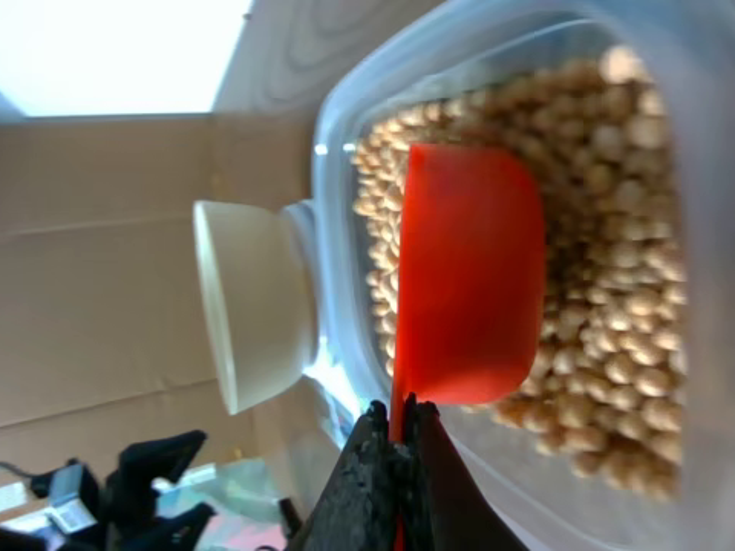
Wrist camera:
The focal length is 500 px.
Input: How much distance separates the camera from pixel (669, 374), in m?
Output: ~0.097 m.
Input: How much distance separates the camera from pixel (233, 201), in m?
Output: ~0.927 m.
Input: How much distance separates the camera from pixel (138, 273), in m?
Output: ~1.086 m.
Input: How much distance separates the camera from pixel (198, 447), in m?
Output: ~0.531 m.
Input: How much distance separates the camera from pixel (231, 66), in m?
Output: ~0.752 m.
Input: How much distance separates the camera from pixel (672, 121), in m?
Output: ~0.062 m.
